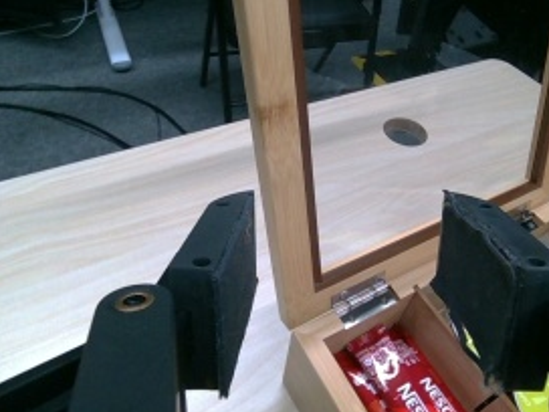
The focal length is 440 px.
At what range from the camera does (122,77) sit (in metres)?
1.610

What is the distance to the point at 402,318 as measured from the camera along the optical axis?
272 mm

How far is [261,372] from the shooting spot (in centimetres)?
29.4

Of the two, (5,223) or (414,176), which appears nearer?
(414,176)

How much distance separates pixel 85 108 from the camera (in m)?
1.479

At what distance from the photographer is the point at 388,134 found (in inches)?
8.95

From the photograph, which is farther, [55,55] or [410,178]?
[55,55]

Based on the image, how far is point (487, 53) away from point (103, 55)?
1.706 meters

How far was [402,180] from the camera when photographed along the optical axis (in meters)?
0.244

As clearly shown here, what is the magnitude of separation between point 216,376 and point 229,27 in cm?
112.7

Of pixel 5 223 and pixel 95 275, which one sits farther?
pixel 5 223

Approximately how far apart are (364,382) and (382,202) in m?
0.103

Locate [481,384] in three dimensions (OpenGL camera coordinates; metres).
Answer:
(0.112, -0.097, -0.226)

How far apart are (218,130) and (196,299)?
0.399m

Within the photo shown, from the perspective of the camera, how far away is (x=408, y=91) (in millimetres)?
223

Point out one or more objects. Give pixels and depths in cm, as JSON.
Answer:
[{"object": "sachets", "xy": [410, 396], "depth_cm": 23.1}]

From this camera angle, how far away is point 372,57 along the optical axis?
0.667 feet

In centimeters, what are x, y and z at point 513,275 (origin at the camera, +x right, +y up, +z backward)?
(4.1, -1.2, -7.1)
